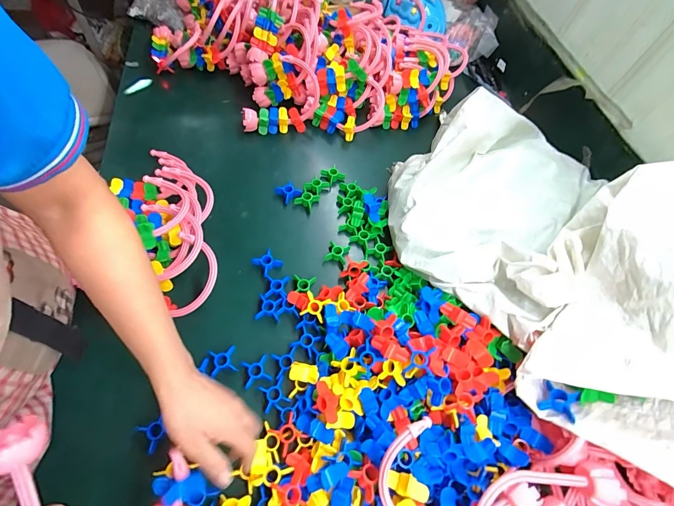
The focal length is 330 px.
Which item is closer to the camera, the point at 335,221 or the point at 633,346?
the point at 633,346

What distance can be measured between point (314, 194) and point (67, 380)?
1.709ft

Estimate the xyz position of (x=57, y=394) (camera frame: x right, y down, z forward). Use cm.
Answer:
(-41.3, 20.9, 48.9)

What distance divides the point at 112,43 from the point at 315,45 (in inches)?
36.67

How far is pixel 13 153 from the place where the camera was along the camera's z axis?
240mm

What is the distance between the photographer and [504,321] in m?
0.491

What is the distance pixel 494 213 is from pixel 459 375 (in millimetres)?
279

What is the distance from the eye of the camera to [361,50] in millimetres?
843

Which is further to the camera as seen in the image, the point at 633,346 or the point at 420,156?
the point at 420,156

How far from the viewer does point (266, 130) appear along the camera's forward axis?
31.08 inches

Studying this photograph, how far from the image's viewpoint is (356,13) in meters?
0.852

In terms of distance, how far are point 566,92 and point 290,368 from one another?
81.2 centimetres

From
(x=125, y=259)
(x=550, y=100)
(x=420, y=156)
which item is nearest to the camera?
(x=125, y=259)

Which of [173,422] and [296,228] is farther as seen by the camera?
[296,228]

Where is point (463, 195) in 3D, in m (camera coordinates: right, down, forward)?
(0.223, -0.101, 0.584)

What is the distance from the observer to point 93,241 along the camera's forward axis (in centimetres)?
32.3

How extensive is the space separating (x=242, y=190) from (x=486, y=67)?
0.795 metres

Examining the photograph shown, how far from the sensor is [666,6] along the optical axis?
57.4 cm

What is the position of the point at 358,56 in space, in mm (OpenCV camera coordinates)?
(52, -483, 814)

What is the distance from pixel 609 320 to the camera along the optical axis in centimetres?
41.6

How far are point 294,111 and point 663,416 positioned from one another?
828 mm

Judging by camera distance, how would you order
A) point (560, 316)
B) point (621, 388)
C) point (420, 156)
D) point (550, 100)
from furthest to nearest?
point (550, 100), point (420, 156), point (560, 316), point (621, 388)

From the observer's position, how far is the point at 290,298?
1.851 ft
